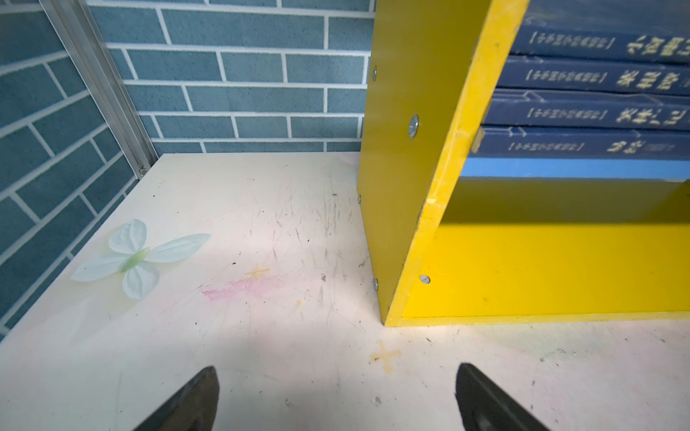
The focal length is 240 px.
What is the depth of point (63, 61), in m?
0.31
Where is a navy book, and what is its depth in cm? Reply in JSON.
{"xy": [530, 142], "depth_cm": 9.9}
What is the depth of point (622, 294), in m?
0.22
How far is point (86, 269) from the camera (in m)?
0.24
